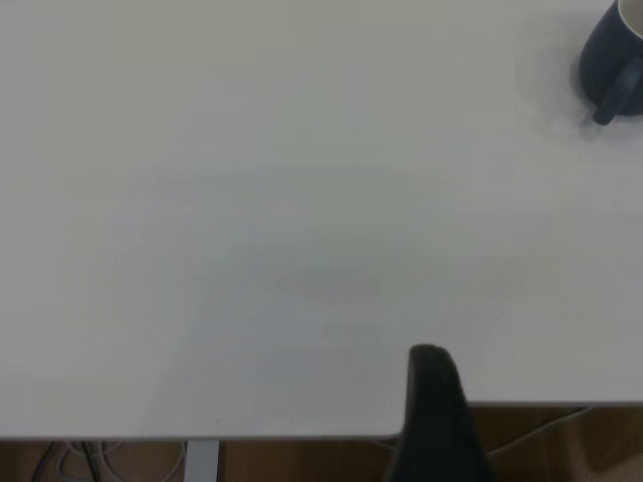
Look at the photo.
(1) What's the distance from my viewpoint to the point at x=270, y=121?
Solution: 56.7 cm
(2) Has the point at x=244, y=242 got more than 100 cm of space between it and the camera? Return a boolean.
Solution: false
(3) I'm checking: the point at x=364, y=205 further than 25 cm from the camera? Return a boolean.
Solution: true
